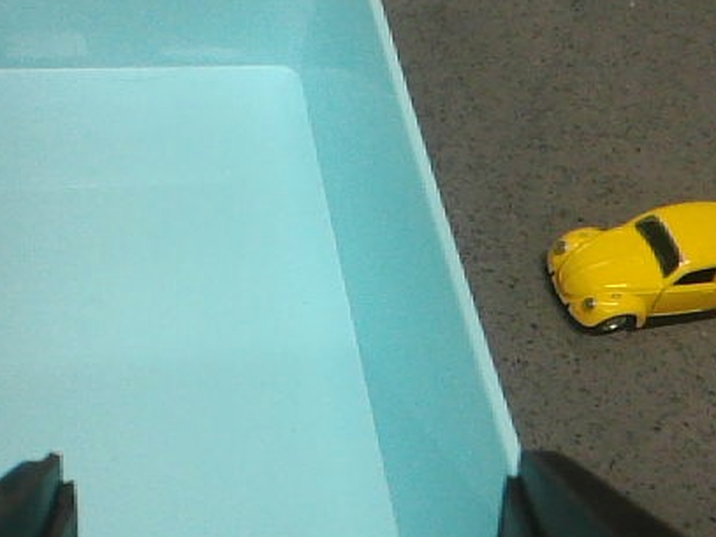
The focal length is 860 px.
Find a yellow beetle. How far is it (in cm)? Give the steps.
Pixel: (694, 256)
Edges: (658, 208), (672, 314)
Apparent size = √((672 - 658)² + (314 - 208)²) = 107 px
True size ≈ 4.6 cm
Distance = focal length × true size / apparent size = 860 × 4.6 / 107 = 37.0 cm
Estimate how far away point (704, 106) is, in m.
0.47
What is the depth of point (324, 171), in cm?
40.2
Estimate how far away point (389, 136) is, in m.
0.30
